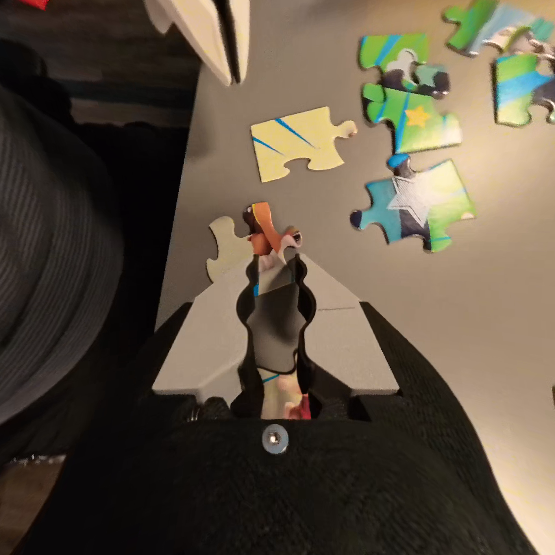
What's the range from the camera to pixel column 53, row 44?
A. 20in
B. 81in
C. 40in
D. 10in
C.
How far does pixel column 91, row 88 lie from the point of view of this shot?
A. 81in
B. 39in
B.
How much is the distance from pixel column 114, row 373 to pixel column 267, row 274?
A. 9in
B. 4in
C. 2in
A.
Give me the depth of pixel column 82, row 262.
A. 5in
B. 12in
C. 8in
C.
